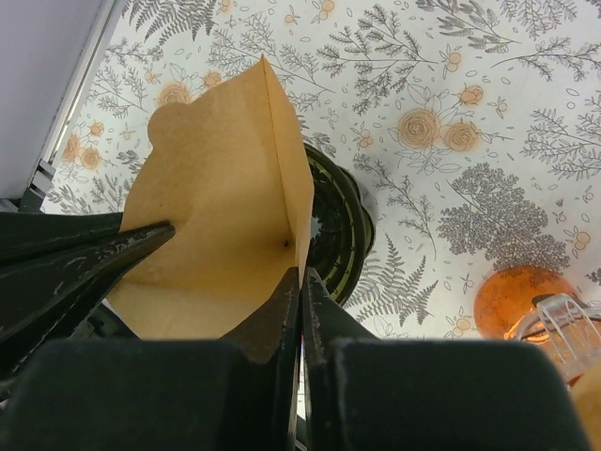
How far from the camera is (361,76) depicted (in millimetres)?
371

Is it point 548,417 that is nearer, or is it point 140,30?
point 548,417

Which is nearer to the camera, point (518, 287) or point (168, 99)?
point (518, 287)

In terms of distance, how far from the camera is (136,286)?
163mm

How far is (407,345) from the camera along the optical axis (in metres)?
0.033

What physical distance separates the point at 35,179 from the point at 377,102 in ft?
1.618

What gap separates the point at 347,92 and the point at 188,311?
29.3cm

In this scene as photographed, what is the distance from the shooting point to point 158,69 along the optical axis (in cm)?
43.4

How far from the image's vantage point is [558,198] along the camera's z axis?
332mm

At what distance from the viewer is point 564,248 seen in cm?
33.4

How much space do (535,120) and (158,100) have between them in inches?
15.90

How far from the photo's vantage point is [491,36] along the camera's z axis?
0.336 metres

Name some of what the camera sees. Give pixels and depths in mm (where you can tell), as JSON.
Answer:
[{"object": "dark dripper", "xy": [336, 225]}, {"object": "orange vessel", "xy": [516, 301], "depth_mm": 347}]

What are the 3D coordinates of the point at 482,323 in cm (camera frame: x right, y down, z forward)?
(17.3, 9.2, 35.6)

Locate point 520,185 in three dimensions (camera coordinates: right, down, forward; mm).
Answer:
(202, -41, 340)

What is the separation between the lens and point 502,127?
1.115 ft

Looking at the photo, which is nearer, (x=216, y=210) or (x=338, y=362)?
(x=338, y=362)

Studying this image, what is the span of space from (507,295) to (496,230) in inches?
2.47
